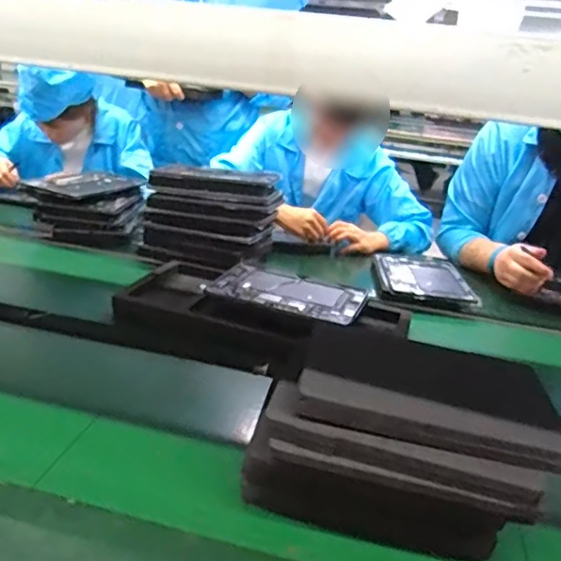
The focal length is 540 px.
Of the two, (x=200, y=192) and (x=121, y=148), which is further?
(x=121, y=148)

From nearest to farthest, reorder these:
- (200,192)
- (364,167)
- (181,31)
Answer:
1. (181,31)
2. (200,192)
3. (364,167)

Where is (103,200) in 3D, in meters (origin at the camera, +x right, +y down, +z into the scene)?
(-0.404, -0.183, 1.229)

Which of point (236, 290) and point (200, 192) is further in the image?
point (200, 192)

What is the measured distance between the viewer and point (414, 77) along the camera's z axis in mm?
339

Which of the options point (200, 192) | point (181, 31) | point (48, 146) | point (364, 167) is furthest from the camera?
point (48, 146)

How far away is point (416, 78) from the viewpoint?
1.112ft

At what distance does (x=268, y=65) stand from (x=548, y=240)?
1209mm

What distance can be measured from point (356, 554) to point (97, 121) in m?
1.406

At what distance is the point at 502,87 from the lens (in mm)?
325

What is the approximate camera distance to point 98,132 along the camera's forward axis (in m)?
1.555

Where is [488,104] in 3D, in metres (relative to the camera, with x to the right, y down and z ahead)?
(0.128, -0.108, 0.333)

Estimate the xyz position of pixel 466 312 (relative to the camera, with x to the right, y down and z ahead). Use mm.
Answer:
(355, 62, 1032)

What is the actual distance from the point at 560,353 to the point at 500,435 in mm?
601

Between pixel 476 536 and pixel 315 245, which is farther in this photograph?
pixel 315 245

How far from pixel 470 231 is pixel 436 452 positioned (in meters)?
0.974

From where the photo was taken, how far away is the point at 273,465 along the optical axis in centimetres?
51.8

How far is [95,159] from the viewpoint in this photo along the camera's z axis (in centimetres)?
157.8

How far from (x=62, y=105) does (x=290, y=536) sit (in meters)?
1.242

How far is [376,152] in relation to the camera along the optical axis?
1.471 meters

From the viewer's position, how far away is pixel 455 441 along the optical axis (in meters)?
0.476

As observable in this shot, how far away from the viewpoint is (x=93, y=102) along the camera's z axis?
150.9cm

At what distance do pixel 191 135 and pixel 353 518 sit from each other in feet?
4.483
